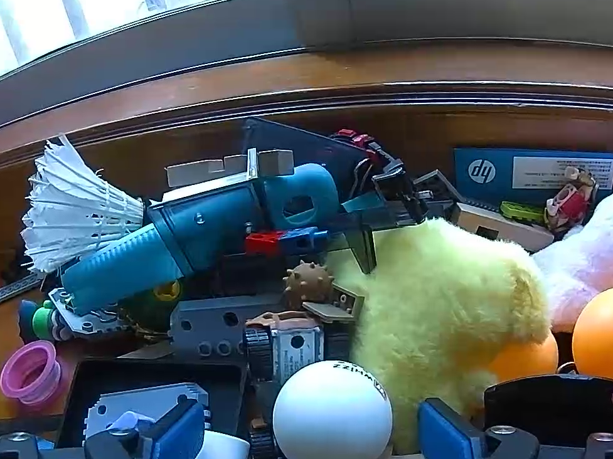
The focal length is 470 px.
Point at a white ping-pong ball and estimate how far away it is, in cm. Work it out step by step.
Position in the image: (331, 427)
Edges: (272, 420), (393, 420)
Span in pixels = 393 − 272 = 121 px
Actual span ≈ 3.9 cm
Depth = focal length × actual span ÷ span in pixels = 470 × 3.9 ÷ 121 = 15.1 cm
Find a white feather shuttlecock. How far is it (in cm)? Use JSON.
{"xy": [76, 212], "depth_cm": 20.7}
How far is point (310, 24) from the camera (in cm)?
29.4
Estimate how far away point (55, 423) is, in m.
0.22
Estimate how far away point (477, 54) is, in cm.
24.8
